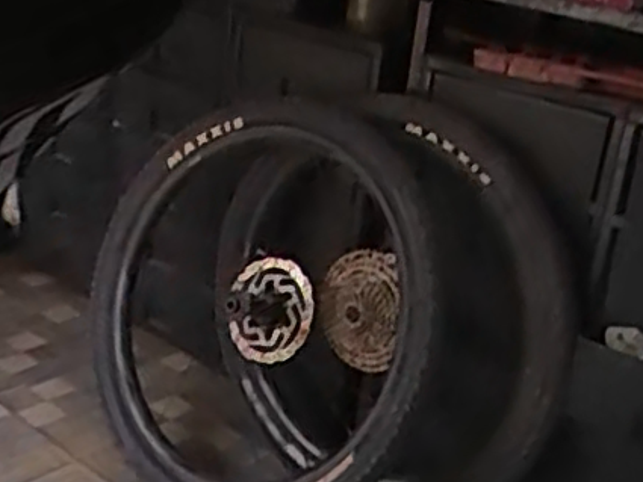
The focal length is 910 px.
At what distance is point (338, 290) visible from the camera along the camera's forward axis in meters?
1.463

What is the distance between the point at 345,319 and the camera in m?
1.452

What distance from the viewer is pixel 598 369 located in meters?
1.235

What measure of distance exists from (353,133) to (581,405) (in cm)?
53.2

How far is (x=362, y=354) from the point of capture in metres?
1.446

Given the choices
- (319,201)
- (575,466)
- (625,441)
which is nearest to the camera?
(625,441)

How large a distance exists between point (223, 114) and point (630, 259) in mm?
705

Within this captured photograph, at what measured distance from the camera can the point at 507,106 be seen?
1.283 metres

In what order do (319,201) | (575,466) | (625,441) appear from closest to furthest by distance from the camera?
(625,441) → (575,466) → (319,201)

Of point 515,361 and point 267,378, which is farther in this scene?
point 267,378

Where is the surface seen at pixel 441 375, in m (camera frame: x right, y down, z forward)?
(0.186, 0.209, 1.404)

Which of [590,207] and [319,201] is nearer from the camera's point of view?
[590,207]

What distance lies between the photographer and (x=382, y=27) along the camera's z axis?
151.2cm

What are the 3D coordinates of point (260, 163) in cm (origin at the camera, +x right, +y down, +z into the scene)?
(-10.5, -13.6, 160.6)

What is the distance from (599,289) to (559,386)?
14.9 cm

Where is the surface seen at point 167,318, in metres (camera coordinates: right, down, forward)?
(-0.313, 0.157, 1.896)

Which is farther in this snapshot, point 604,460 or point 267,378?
point 267,378

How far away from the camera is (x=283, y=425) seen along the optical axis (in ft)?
5.188

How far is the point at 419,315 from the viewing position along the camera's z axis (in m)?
1.250

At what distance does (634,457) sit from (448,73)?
0.620 meters

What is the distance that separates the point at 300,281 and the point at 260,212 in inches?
6.90

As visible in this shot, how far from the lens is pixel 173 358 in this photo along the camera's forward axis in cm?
186.6

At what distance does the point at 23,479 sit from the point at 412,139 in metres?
0.849
